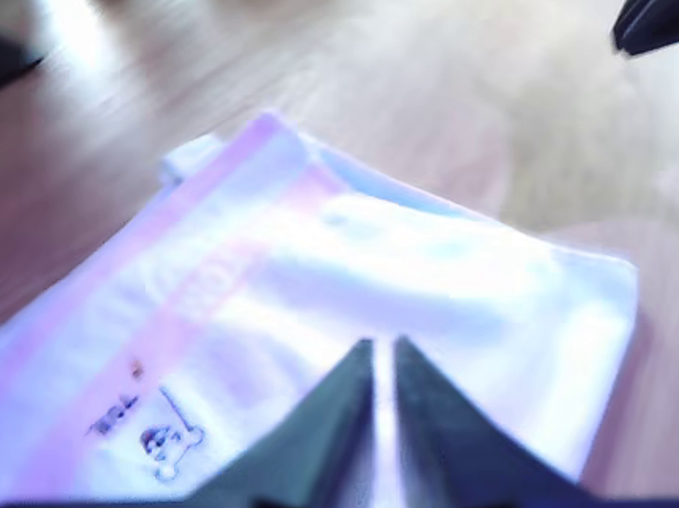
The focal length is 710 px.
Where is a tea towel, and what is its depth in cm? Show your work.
Location: (318, 293)
Edges: (12, 316), (637, 287)
Size in pixels = √((637 - 12)² + (316 - 287)²) = 626 px
Actual size ≈ 29.4 cm
Distance = focal length · actual size / size in pixels = 710 · 29.4 / 626 = 33.3 cm
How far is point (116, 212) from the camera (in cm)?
38.2
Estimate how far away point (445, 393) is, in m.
0.11
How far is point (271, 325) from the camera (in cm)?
32.6
